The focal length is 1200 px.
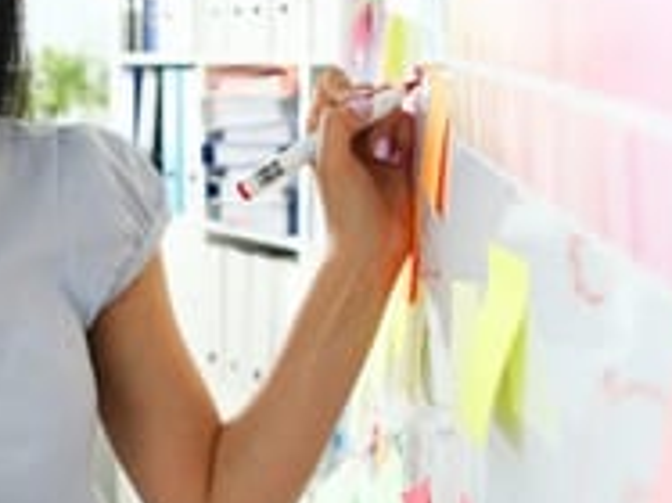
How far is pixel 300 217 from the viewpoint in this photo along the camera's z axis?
2.16 m

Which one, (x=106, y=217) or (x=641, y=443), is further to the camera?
(x=106, y=217)

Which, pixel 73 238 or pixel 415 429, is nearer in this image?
pixel 415 429

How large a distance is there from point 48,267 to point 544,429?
2.03 feet

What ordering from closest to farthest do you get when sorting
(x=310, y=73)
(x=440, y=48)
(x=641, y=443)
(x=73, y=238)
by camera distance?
(x=641, y=443)
(x=440, y=48)
(x=73, y=238)
(x=310, y=73)

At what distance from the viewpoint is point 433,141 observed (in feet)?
2.53

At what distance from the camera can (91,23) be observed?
3140mm

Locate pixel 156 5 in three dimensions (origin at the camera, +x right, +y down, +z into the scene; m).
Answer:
(-0.38, -0.52, 2.50)

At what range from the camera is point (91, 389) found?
3.38 feet

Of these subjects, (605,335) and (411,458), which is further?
(411,458)

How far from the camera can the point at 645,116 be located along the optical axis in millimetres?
354

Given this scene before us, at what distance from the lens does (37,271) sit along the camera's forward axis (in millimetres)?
1011

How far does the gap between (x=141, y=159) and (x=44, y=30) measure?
2.34 meters

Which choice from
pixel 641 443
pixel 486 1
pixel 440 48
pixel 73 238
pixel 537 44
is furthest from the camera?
pixel 73 238

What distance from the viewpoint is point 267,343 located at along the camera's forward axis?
7.44ft

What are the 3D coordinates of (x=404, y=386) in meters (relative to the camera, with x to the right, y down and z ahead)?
(0.04, 0.09, 0.87)

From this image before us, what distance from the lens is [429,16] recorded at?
0.78 metres

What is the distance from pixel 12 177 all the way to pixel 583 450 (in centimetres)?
71

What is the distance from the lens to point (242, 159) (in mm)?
2297

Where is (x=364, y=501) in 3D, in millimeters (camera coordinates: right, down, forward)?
(19, 198, 987)

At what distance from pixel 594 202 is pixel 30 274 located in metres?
0.68

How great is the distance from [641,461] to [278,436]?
62 cm

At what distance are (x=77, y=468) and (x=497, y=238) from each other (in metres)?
0.56
